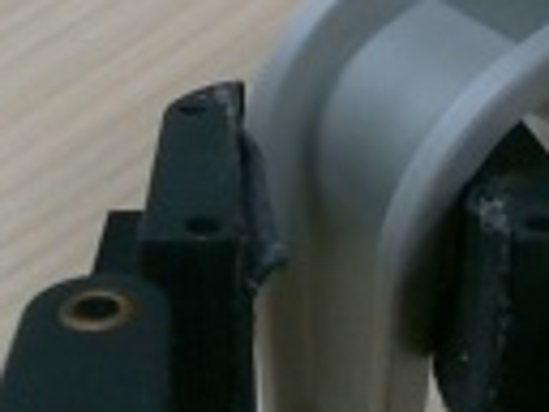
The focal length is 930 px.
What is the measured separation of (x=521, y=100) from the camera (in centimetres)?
7.3

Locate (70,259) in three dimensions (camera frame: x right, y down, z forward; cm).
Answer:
(-4.0, 1.0, 18.6)

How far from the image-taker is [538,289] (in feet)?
0.24

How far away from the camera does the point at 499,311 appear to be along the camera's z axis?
7.6cm

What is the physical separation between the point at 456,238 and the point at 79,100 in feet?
0.49

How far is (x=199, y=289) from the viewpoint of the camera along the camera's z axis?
76 mm

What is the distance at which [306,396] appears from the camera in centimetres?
10.3

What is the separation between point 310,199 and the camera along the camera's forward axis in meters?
0.09

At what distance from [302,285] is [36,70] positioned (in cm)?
15.0

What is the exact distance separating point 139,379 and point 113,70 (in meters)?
0.17

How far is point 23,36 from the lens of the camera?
23.5 cm

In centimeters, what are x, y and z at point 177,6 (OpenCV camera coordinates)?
(-2.5, -5.2, 23.8)

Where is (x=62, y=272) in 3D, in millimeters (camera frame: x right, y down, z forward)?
(-42, 13, 184)

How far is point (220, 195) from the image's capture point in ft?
0.26

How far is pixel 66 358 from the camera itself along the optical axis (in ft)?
0.21
